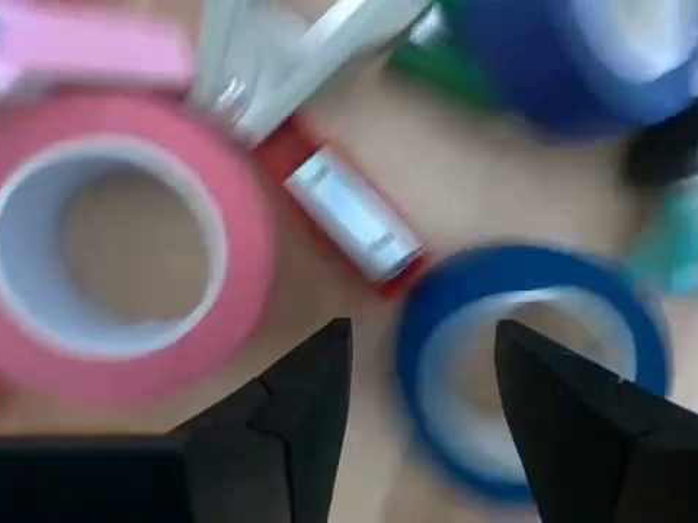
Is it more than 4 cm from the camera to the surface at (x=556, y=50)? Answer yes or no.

yes

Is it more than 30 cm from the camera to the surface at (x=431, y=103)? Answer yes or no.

no

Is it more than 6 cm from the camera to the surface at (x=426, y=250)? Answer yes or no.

yes

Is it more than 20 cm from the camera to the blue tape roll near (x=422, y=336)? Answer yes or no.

no

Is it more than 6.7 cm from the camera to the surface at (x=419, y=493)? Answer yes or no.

yes

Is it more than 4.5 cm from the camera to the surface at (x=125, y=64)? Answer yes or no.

yes

